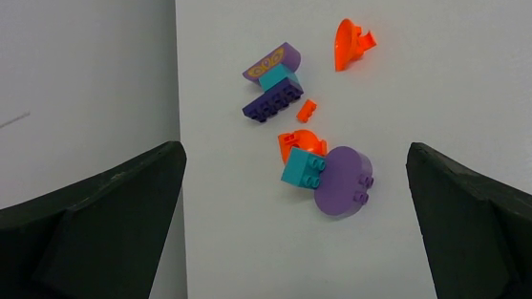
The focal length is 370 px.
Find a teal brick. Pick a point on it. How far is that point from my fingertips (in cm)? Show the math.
Where the fingertips would meet: at (293, 150), depth ≈ 14.9 cm
Teal brick: at (304, 166), depth ≈ 32.3 cm
Forward = object depth - fingertip depth = 32.3 - 14.9 = 17.4 cm
Right of the fingertips ≈ 0.2 cm
Down from the fingertips ≈ 3.3 cm
Total distance = √(forward² + right² + down²) = √(17.4² + 0.2² + 3.3²) = 17.7 cm
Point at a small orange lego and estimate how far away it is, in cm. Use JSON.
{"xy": [351, 44], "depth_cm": 39.3}
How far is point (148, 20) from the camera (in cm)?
60.1
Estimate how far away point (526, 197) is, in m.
0.090
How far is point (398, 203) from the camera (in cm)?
34.1
